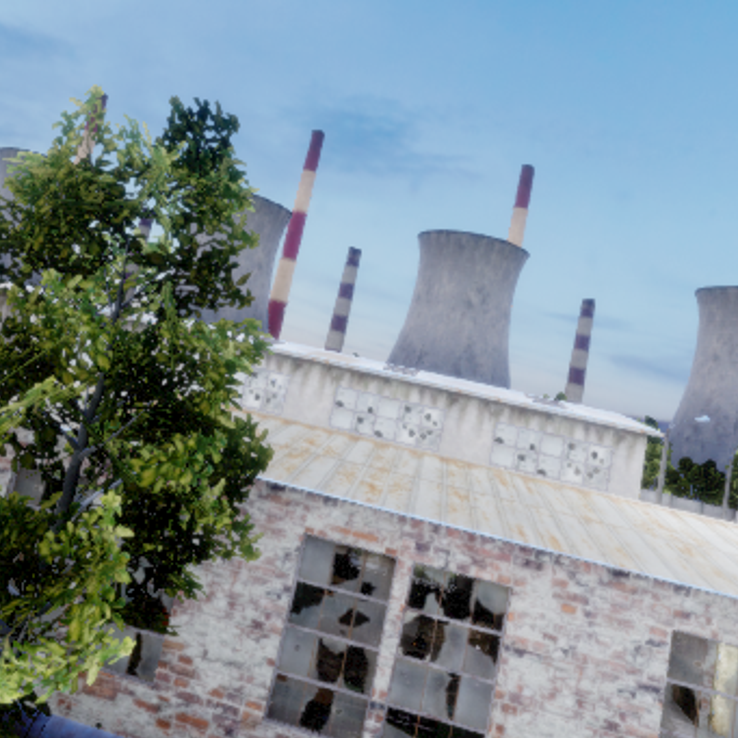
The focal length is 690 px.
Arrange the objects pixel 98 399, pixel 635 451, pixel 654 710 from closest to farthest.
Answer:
pixel 98 399
pixel 654 710
pixel 635 451

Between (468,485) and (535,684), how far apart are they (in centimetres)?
433

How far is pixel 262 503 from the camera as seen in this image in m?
13.0

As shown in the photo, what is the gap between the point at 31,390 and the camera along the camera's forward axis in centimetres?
699

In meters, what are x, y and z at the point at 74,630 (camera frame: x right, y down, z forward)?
(-2.78, 2.40, 6.85)

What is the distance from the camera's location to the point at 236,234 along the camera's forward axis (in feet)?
29.5

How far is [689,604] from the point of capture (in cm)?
1227

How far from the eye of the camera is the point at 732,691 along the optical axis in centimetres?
2065

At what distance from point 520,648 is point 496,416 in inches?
892

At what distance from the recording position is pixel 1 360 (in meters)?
7.02

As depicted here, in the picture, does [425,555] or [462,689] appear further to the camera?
[462,689]

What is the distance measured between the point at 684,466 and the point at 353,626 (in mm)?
65132

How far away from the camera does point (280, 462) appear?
1424 cm

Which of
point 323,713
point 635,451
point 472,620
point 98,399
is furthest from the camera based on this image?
point 635,451

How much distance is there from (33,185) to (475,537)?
9022mm

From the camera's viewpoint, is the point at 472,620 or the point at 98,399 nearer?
the point at 98,399

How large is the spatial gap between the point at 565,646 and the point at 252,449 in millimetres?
6265

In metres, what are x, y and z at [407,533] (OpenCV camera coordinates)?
(0.65, 2.77, 12.71)

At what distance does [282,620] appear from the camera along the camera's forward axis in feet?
42.1

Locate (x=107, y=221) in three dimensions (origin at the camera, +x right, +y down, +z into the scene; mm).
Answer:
(-3248, -1838, 8282)

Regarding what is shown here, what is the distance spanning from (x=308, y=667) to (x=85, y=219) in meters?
13.7

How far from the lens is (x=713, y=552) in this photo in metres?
14.6

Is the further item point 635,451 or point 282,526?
point 635,451
